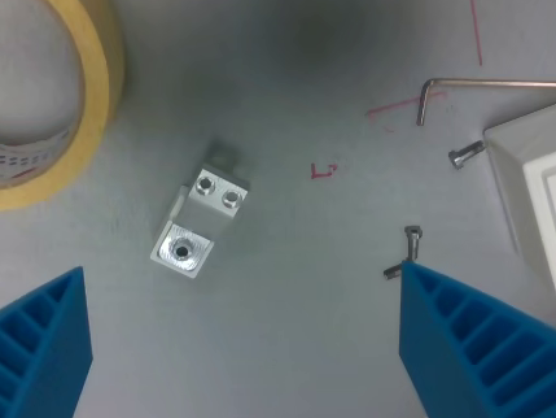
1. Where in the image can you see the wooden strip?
I don't see the wooden strip anywhere in the frame.
2. Compute the depth of the Allen key at (477, 82) in camera coordinates.
Approximately 34 cm
3. Give a pixel on the small aluminium bracket, and its distance along the optical axis in cm.
(197, 222), 33 cm
